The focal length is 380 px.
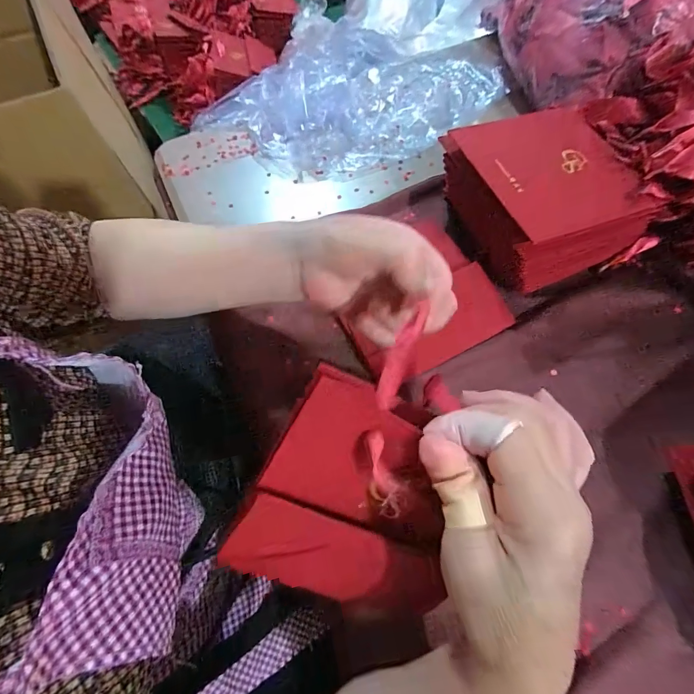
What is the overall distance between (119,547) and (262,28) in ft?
3.48

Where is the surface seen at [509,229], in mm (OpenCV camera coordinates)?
(135, -98, 313)

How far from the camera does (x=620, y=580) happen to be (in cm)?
25.7

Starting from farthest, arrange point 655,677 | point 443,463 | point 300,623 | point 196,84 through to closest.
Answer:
1. point 196,84
2. point 300,623
3. point 655,677
4. point 443,463

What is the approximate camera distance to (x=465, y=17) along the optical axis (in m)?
0.54

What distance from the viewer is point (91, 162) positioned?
45.5 centimetres

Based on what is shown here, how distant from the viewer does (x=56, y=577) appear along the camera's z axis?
179 mm

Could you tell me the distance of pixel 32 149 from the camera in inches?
16.64

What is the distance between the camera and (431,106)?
17.94 inches

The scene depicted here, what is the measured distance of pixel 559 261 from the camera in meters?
0.33

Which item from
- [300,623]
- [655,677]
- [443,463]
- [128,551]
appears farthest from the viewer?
[300,623]

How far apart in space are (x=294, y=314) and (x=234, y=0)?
3.135 feet

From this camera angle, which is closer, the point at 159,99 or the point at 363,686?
the point at 363,686

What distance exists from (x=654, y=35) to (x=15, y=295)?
22.72 inches

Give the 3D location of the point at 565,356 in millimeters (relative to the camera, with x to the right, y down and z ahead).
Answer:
(191, 9, 329)

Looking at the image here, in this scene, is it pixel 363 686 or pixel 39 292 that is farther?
pixel 39 292

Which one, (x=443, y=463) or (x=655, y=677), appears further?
(x=655, y=677)

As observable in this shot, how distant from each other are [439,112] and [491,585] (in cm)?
49.2

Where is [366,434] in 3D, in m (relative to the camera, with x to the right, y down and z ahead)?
(0.010, 0.044, 0.190)

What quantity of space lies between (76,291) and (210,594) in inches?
11.79

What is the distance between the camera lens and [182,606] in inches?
12.96

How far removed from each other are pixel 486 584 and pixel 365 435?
0.261ft

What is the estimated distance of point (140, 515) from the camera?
0.767ft
